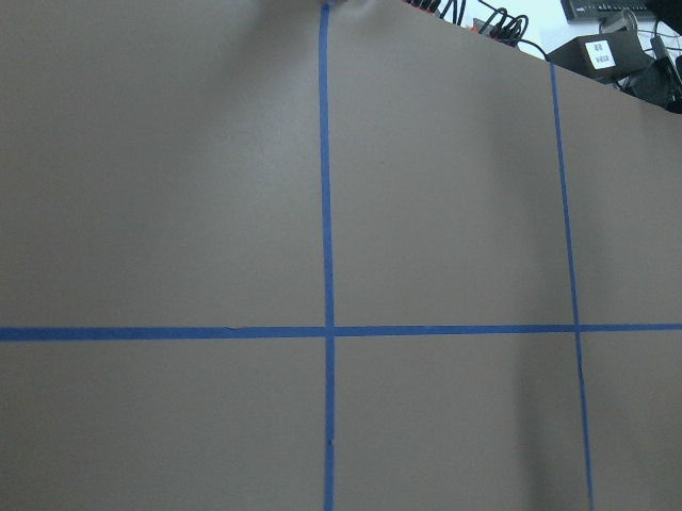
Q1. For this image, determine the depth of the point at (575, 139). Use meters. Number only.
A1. 0.748

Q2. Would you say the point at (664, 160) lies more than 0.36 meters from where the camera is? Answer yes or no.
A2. Yes.

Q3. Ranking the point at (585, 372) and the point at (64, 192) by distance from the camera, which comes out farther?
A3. point at (585, 372)

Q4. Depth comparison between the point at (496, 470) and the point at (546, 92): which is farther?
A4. point at (546, 92)

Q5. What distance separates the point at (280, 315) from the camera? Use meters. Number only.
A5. 0.457

